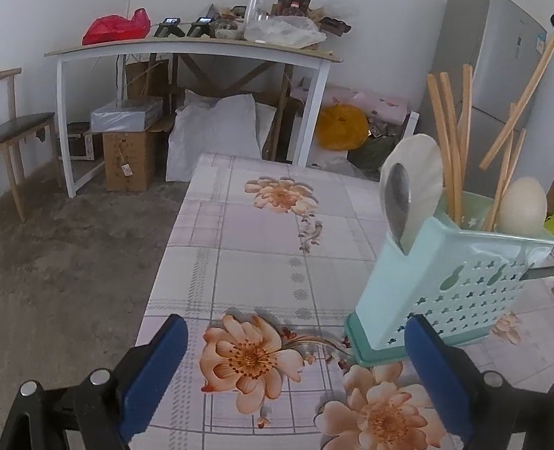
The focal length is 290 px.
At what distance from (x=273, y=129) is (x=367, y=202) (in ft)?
3.865

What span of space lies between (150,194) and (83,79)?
45.51 inches

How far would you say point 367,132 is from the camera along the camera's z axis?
1647 mm

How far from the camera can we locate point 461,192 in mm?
184

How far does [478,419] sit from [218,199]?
37.4 centimetres

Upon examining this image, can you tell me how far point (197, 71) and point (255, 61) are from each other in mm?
377

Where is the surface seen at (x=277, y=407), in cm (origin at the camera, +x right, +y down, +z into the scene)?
(-0.1, 12.6, 16.9)

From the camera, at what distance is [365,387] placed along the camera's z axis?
0.621 feet

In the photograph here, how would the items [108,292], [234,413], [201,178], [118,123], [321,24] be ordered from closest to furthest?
[234,413], [201,178], [108,292], [118,123], [321,24]

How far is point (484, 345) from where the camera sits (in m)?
0.232

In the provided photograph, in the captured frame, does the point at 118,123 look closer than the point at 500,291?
No

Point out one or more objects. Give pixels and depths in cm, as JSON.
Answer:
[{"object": "flowered table", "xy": [245, 265], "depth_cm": 29.0}, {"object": "steel spoon", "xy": [398, 204], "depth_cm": 16.1}]

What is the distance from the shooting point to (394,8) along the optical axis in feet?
4.806

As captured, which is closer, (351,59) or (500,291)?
(500,291)

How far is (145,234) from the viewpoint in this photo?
39.49 inches

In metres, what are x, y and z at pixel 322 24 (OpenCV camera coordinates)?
(0.268, -1.289, 1.487)

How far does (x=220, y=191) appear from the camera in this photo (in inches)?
15.85

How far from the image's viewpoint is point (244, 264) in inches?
11.39
